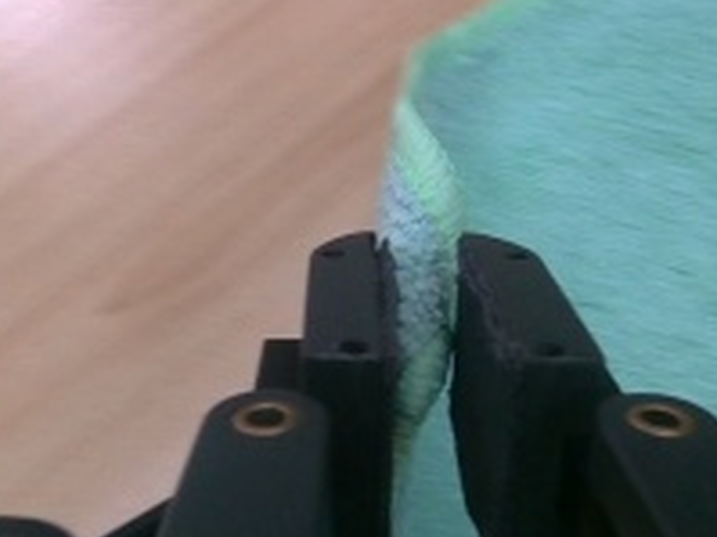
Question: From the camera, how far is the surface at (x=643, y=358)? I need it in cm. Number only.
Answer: 17.2

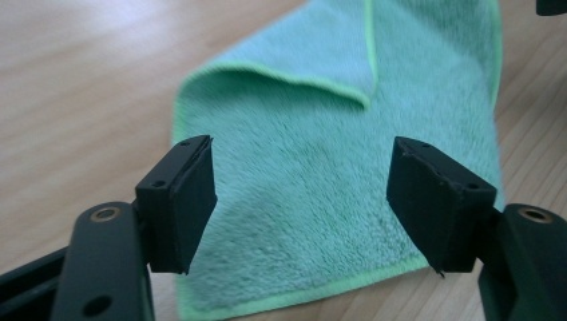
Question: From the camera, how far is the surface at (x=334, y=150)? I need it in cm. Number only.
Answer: 16.4

